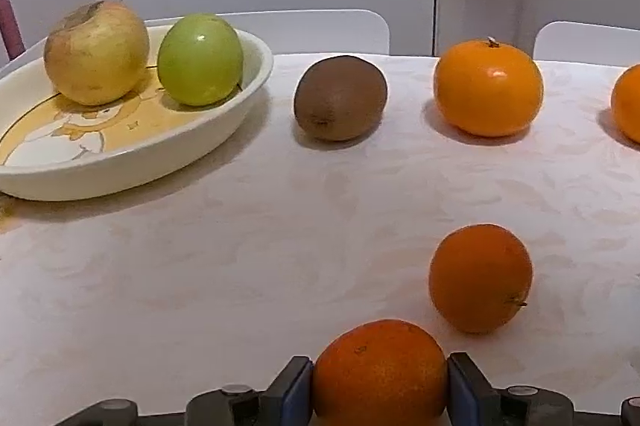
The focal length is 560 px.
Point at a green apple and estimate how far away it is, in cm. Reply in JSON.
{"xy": [201, 58], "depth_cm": 29.8}
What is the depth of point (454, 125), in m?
0.300
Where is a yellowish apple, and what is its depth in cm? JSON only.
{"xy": [96, 52], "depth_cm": 29.3}
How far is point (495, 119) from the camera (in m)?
0.285
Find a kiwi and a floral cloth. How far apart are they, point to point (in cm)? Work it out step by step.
Kiwi: pixel (340, 96), depth ≈ 28.2 cm
Floral cloth: pixel (165, 264), depth ≈ 22.3 cm
Gap in the image plane ≈ 11.0 cm
Depth gap = 28.2 - 22.3 = 5.9 cm
Total distance = sqrt(gap in the image plane^2 + depth gap^2) = sqrt(11.0^2 + 5.9^2) = 12.5 cm
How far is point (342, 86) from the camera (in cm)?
28.6
